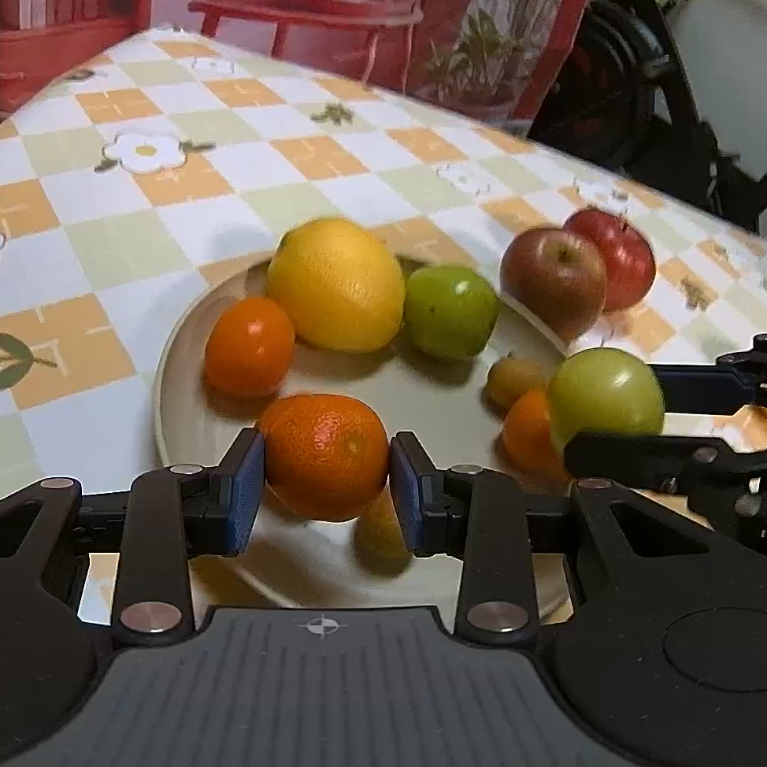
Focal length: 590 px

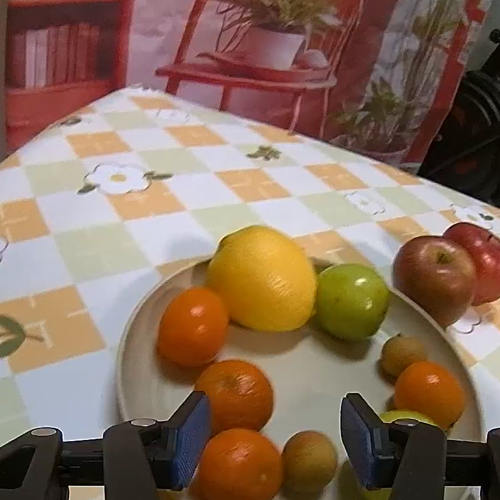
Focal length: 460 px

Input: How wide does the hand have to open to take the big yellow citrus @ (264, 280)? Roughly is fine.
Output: 6cm
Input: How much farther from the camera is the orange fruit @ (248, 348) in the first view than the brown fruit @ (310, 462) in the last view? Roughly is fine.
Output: 4cm
